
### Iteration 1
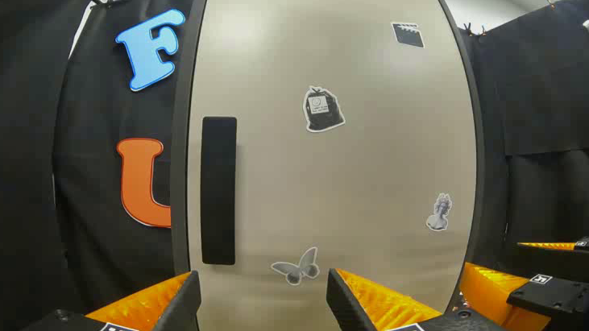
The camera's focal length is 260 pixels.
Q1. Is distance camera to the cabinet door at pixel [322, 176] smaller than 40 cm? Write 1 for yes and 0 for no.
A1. 1

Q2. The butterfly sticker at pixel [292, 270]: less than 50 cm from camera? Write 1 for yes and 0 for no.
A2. 1

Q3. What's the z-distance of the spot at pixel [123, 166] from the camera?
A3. 60.6 cm

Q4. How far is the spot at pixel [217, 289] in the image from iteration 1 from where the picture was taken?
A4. 21.3 cm

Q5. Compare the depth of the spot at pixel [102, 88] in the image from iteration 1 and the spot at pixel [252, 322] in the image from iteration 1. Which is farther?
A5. the spot at pixel [102, 88] in the image from iteration 1


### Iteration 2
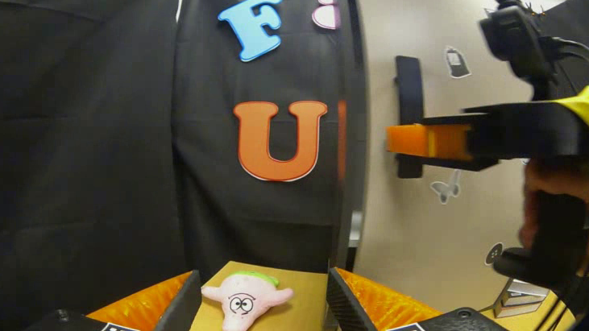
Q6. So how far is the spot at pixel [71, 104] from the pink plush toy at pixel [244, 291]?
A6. 66.8 cm


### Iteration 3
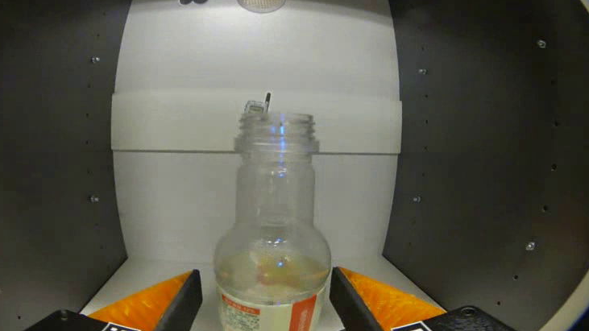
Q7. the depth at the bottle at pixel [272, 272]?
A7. 10.4 cm

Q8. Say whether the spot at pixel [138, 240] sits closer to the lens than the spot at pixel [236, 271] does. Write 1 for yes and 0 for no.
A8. 0


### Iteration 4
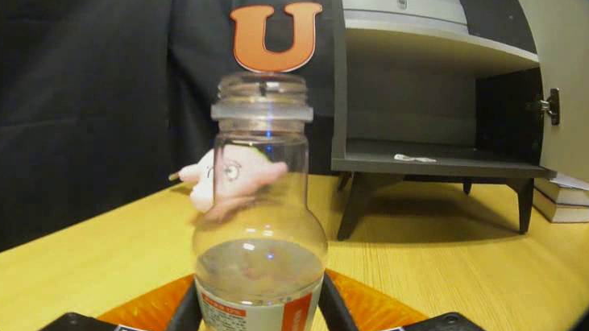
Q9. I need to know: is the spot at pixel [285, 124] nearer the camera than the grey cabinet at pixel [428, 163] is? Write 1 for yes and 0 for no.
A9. 1

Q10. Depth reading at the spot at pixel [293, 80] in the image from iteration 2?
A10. 77.1 cm

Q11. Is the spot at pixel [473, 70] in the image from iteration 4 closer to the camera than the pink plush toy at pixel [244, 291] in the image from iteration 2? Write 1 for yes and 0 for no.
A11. 1


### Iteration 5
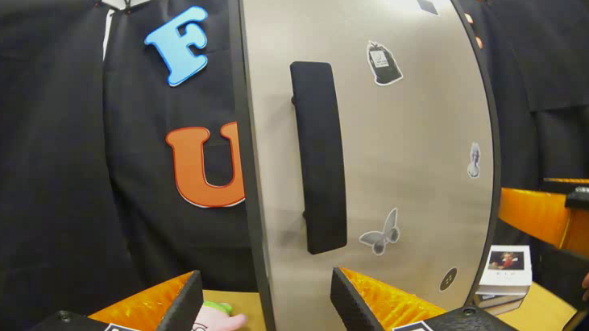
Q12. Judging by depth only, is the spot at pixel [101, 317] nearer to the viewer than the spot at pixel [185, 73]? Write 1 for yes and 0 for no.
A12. 1

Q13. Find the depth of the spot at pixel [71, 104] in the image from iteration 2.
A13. 45.2 cm

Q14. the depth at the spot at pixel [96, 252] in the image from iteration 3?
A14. 18.9 cm

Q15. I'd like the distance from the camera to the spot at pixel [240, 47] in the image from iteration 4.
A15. 71.1 cm

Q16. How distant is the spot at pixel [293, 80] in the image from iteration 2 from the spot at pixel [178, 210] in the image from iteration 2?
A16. 62.9 cm

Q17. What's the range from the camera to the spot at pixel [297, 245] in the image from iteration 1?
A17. 22.5 cm

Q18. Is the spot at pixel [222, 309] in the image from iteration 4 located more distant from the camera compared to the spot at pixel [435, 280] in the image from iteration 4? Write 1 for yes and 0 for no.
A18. 0

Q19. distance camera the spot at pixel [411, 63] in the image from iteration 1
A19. 24.9 cm

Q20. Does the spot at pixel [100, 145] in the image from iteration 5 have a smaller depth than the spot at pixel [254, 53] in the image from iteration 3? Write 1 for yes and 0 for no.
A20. 0

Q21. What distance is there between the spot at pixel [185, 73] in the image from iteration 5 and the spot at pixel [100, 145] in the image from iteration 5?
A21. 38.0 cm

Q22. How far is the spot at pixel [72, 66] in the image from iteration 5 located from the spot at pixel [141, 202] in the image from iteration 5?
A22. 55.6 cm

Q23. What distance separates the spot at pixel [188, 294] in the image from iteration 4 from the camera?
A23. 9.9 cm

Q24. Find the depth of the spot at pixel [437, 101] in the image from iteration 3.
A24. 22.2 cm

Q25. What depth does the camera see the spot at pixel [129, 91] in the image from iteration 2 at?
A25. 60.9 cm

